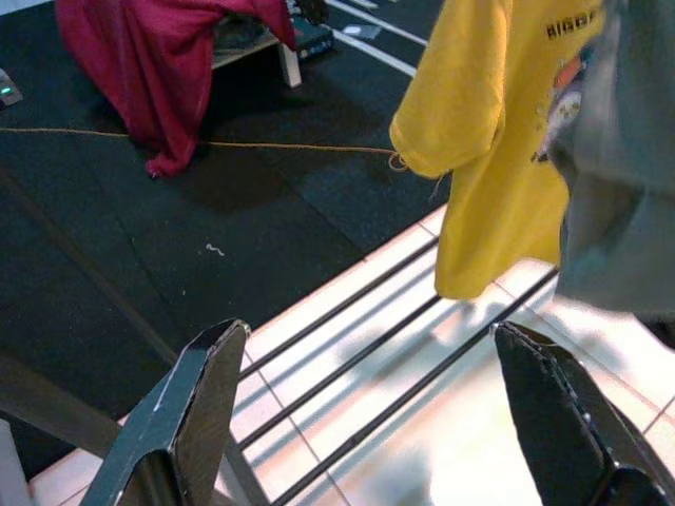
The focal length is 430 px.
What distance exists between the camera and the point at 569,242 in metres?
0.348

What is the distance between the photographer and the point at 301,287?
1.020 m

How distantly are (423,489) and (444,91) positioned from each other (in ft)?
2.190

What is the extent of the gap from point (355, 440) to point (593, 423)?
2.347ft

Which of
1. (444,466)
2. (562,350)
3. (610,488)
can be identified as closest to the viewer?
(610,488)

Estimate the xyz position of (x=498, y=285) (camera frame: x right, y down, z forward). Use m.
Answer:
(0.375, 0.073, 1.001)

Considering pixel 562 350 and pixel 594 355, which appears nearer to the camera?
pixel 562 350

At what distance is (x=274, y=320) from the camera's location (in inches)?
38.30

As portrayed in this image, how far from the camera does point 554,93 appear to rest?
44.1 cm

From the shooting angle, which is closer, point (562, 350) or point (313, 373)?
point (562, 350)

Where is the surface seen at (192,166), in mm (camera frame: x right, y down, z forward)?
(-457, -276, 1343)

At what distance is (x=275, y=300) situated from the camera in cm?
100.2

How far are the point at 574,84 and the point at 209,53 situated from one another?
39.14 inches

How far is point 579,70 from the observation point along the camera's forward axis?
1.396 feet

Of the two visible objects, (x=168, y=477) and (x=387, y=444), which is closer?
(x=168, y=477)

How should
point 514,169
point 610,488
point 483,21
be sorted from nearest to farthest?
point 610,488 < point 483,21 < point 514,169

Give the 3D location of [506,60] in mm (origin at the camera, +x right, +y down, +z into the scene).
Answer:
(167, -192, 421)

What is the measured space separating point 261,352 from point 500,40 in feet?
2.473

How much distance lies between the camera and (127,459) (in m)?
0.067

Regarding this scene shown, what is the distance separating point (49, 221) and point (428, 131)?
1.367ft

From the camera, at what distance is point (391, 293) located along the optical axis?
3.293 feet

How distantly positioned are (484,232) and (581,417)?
526mm

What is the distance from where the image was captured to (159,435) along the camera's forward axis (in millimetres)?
69
